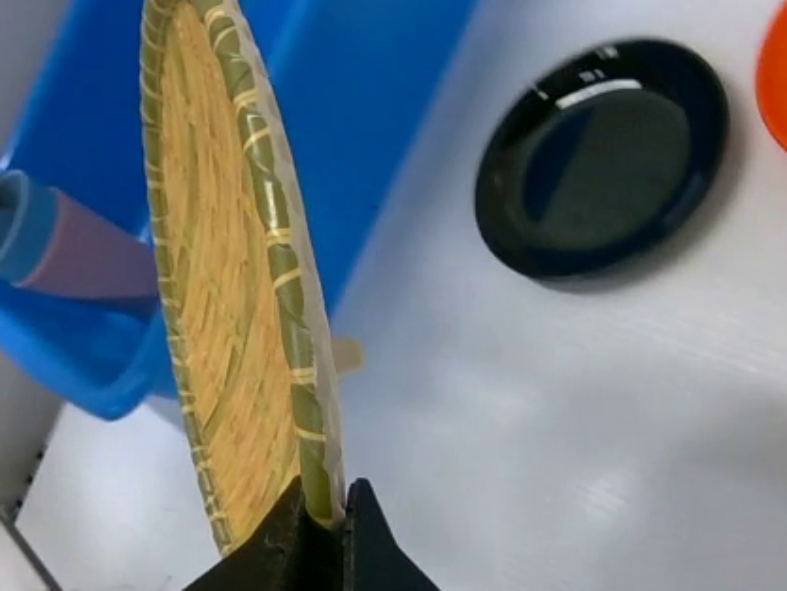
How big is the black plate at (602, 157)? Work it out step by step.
True span ≈ 14.7 cm
Opposite edges: (478, 220), (725, 96)
Span in the image = √((725 - 478)² + (220 - 96)²) = 276 px
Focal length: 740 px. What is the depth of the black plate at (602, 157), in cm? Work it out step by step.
Distance from the camera = focal length · true span / span in the image = 740 · 14.7 / 276 = 39.4 cm
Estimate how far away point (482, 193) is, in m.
0.46
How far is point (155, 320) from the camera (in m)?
0.42
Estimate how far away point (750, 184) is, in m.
0.38
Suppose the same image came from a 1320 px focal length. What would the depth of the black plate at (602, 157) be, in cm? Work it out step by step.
Distance from the camera = focal length · true span / span in the image = 1320 · 14.7 / 276 = 70.3 cm
